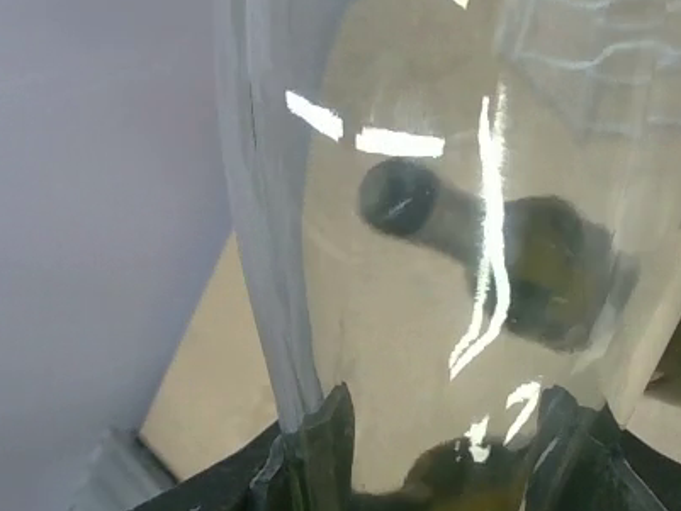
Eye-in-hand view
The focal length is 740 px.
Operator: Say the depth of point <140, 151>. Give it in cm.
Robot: 76.7 centimetres
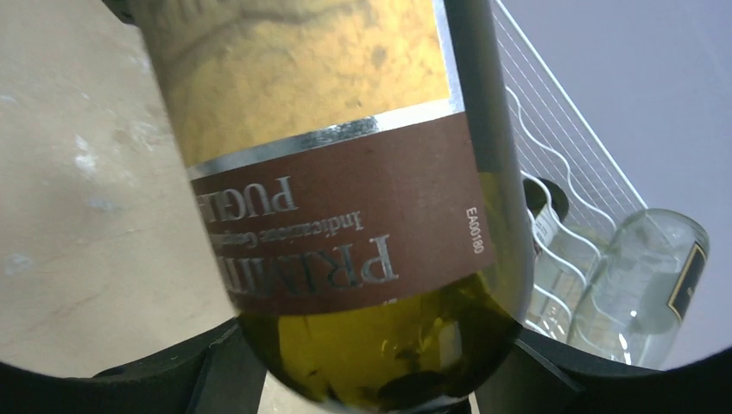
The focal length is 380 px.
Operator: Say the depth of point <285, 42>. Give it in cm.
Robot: 6.8 centimetres
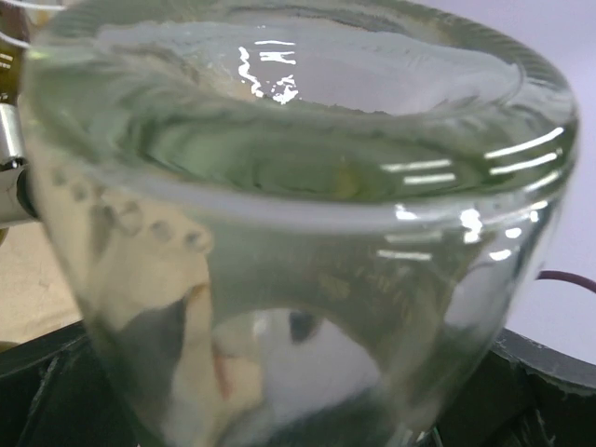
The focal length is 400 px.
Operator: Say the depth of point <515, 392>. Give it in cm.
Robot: 7.5 centimetres
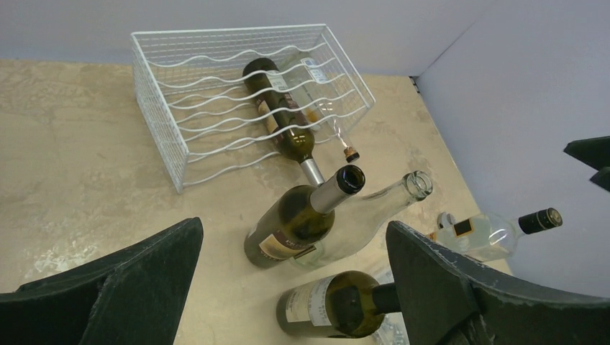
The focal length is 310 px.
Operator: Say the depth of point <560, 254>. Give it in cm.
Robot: 71.6 centimetres
